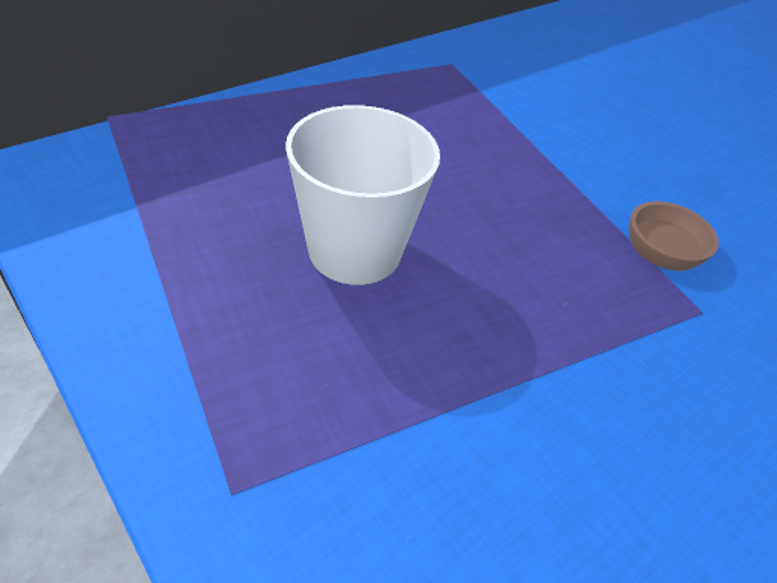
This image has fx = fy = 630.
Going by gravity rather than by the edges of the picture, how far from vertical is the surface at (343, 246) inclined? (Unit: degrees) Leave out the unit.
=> 9
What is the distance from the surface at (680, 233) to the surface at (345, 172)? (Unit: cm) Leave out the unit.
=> 24
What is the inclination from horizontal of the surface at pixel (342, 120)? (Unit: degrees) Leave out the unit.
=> 80
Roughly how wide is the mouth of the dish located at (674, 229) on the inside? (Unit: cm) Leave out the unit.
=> 5
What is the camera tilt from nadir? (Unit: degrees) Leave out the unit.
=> 43
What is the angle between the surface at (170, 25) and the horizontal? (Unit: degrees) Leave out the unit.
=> 90
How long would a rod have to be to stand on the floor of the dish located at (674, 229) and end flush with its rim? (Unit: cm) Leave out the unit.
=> 1
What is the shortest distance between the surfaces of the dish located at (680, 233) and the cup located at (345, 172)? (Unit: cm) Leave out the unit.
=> 16
